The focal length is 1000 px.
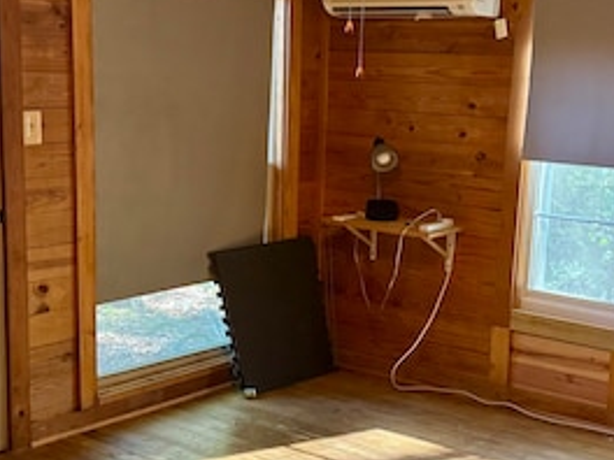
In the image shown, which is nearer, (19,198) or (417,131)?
(19,198)

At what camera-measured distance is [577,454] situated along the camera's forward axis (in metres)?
3.98

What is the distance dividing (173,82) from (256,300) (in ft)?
3.61

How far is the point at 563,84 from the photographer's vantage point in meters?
4.13

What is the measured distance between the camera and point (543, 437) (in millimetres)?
4142

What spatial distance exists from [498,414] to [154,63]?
215cm

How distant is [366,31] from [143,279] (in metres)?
1.60

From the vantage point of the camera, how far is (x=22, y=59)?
373cm

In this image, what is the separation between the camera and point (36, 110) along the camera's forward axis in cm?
381

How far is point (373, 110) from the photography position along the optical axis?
15.8 feet

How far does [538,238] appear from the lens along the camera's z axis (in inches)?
174

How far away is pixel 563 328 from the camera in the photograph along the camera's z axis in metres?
4.31

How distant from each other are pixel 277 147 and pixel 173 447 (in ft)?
5.32

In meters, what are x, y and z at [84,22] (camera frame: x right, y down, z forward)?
(-0.87, -0.81, 3.93)

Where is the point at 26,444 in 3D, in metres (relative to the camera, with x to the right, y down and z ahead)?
(-1.12, 0.86, 3.93)

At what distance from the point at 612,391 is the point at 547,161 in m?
1.01

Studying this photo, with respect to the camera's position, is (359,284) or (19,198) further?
(359,284)

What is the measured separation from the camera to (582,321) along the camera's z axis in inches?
168

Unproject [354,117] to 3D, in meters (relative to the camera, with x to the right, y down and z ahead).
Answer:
(0.23, -0.55, 4.91)

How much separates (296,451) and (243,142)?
5.04 ft

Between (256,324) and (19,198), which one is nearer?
(19,198)
